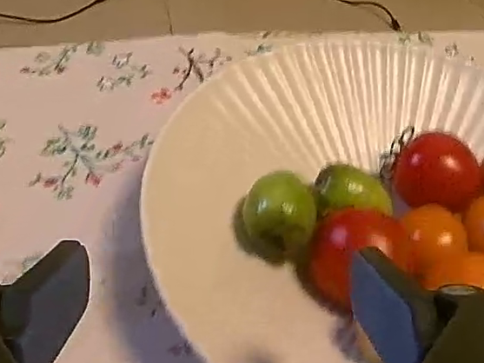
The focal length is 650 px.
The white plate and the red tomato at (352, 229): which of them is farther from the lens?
The white plate
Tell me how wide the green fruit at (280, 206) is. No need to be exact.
Approx. 27 millimetres
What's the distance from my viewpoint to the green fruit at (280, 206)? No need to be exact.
Approx. 227 millimetres
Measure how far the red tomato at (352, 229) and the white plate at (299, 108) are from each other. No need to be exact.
Approx. 80 millimetres
